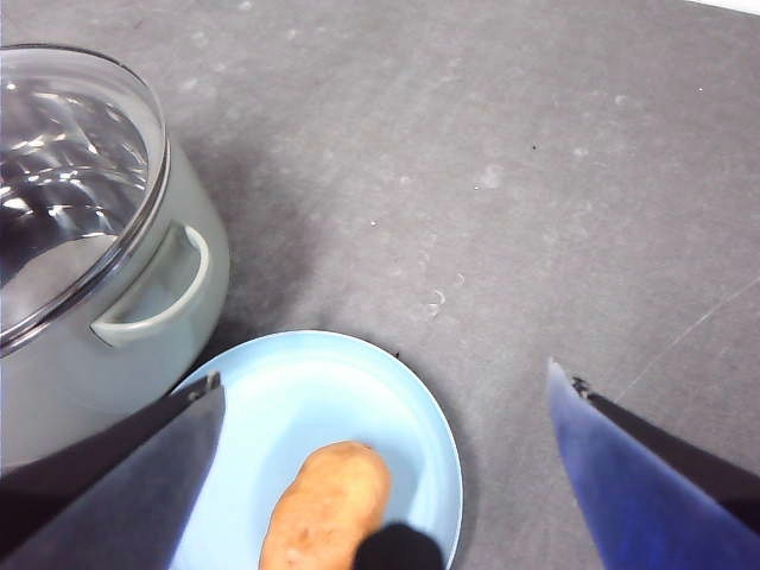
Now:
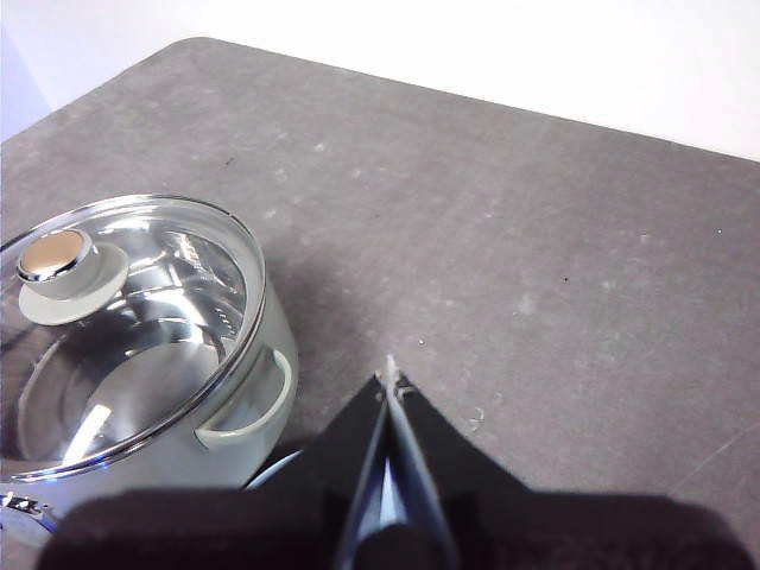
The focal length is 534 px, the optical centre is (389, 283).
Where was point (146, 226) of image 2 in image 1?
[13, 87]
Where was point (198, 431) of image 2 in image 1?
[96, 325]
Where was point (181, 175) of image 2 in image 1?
[79, 42]
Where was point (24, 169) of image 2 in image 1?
out of view
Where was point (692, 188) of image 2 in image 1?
[672, 42]
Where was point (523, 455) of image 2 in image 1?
[487, 338]
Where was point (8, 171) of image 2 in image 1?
out of view
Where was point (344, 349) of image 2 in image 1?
[285, 235]
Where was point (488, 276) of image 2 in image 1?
[447, 147]
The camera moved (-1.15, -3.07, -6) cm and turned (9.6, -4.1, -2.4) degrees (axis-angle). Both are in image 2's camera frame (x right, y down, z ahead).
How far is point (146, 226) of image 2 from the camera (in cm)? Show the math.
Match in image 1: (13, 87)
Lens distortion: small
Without the rotation = (13, 87) rotated by (-9.6, 4.1, 2.4) degrees = (89, 177)
Parallax in x = 89 - 146 = -57 px
Pixels from centre = 89 - 389 = -300 px
Depth = (focal length × move right - pixels from centre × move ahead) / parallax = (534 × (-1.15) - (-300) × (-6)) / (-57) = (-614.1 - 1800) / (-57) = -2414.1 / (-57) = 42.4 cm
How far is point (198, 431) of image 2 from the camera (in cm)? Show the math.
Match in image 1: (96, 325)
Lens distortion: small
Without the rotation = (96, 325) rotated by (-9.6, 4.1, 2.4) degrees = (134, 402)
Parallax in x = 134 - 198 = -64 px
Pixels from centre = 134 - 389 = -255 px
Depth = (focal length × move right - pixels from centre × move ahead) / parallax = (534 × (-1.15) - (-255) × (-6)) / (-64) = (-614.1 - 1530) / (-64) = -2144.1 / (-64) = 33.5 cm
